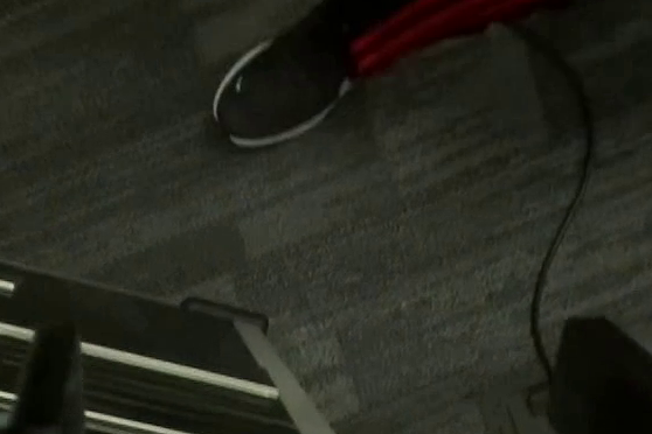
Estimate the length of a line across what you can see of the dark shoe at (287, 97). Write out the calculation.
True size ≈ 12.9 cm
Opposite edges: (260, 43), (305, 131)
Size in pixels = √((305 − 260)² + (131 − 43)²) = 99 px
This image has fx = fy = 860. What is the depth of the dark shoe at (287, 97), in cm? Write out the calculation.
Distance from the camera = focal length × true size ÷ size in pixels = 860 × 12.9 ÷ 99 = 112.1 cm
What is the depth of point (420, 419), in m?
1.26
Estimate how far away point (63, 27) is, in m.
1.14
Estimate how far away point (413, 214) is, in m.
1.20
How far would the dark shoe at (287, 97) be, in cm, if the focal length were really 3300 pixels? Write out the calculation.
Distance from the camera = focal length × true size ÷ size in pixels = 3300 × 12.9 ÷ 99 = 430.0 cm
